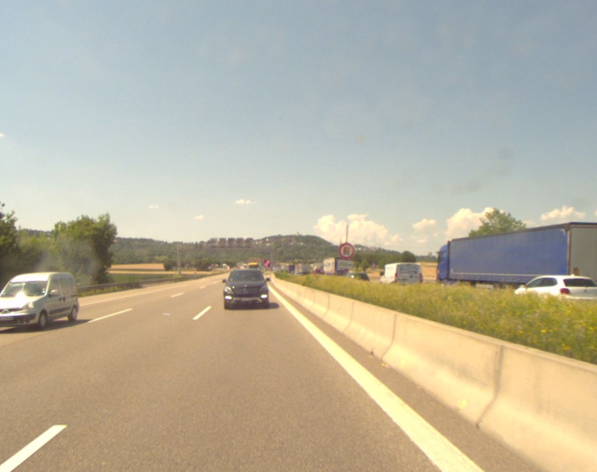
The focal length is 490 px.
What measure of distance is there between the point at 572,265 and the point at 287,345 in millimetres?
17712

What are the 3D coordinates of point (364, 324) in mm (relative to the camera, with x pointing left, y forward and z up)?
(-1314, 10255, -1855)

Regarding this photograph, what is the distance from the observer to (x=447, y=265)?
124 feet

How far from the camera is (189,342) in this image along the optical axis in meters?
11.8

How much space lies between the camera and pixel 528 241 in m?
27.3

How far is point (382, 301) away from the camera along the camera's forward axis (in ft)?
36.0

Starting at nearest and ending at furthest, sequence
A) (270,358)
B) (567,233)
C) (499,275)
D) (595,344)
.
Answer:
(595,344), (270,358), (567,233), (499,275)

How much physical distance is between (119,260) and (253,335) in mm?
51997

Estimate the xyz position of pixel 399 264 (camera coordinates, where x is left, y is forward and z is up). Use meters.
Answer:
(-7.17, 36.88, -2.19)

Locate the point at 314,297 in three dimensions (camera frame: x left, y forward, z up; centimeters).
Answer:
(-53, 1870, -238)

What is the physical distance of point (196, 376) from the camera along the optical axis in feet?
25.5

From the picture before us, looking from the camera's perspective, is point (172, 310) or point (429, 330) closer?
point (429, 330)

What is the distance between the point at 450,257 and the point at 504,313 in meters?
31.8

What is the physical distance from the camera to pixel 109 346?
11.1 meters

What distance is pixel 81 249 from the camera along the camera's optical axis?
159 ft

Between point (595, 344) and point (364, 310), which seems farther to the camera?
point (364, 310)

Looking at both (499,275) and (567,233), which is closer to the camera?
(567,233)

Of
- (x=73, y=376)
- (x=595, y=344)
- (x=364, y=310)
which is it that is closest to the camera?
(x=595, y=344)

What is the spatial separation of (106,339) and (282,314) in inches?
295

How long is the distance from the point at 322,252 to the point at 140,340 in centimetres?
1177

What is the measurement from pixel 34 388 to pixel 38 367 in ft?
6.07

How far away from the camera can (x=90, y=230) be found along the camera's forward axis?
1992 inches

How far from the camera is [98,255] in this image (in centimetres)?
5364
